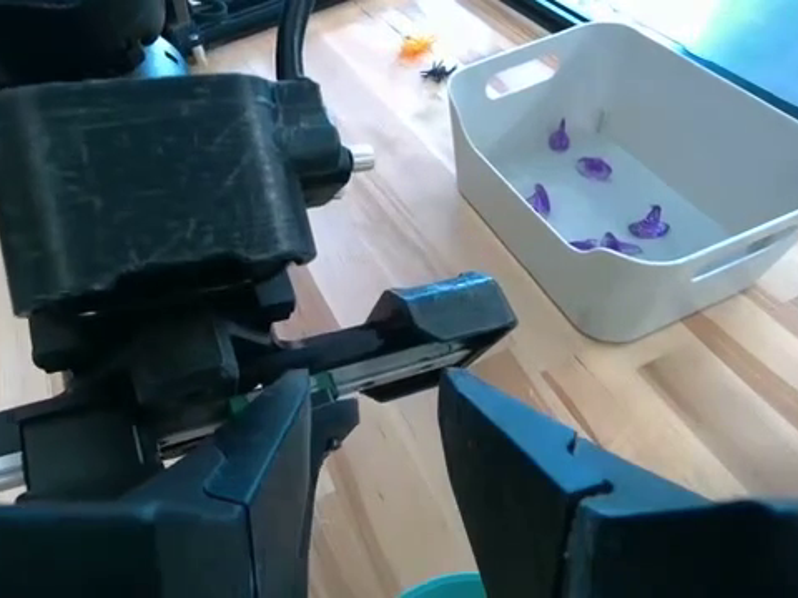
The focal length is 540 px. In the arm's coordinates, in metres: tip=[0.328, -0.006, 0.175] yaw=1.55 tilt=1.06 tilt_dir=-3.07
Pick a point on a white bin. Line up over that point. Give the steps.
White bin: at (714, 158)
Spot straight below the gripper: (421, 587)
Error right in the image ~ 0.207 m
Error up in the image ~ 0.224 m
Image right, in the arm's axes = (cos(yaw), sin(yaw)) = (cos(1.55), sin(1.55)) = (0.021, 1.000)
Image up, in the arm's axes = (-sin(yaw), cos(yaw)) = (-1.000, 0.021)
Move = error right * image right + error up * image up = 0.207 * (0.021, 1.000) + 0.224 * (-1.000, 0.021) = (-0.220, 0.212) m
New position = tip + move = (0.328, -0.006) + (-0.220, 0.212) = (0.108, 0.206) m
Distance to move = sqrt((-0.220)**2 + 0.212**2) = 0.306 m
Lined up already (within 0.02 m)? 0.306 >= 0.02, so no
